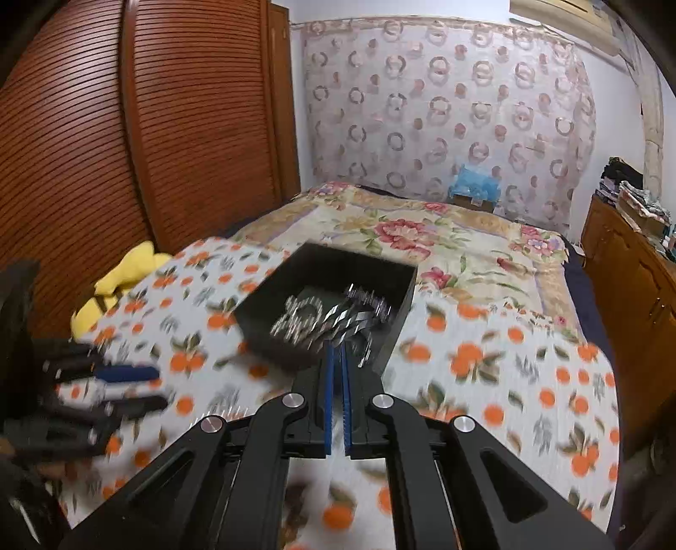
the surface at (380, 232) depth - 40.9 in
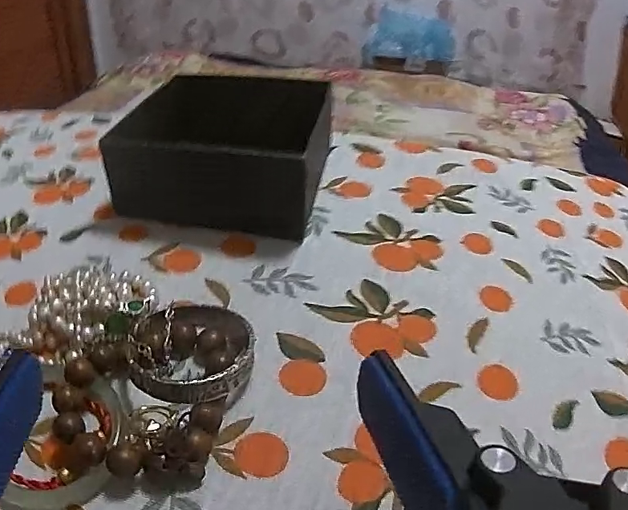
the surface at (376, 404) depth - 4.3 in
